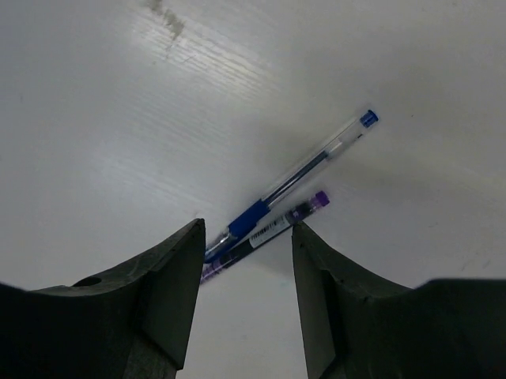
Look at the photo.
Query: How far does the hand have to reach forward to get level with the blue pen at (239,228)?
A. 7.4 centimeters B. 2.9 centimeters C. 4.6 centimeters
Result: B. 2.9 centimeters
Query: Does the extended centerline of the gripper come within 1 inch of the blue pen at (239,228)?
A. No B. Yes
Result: A. No
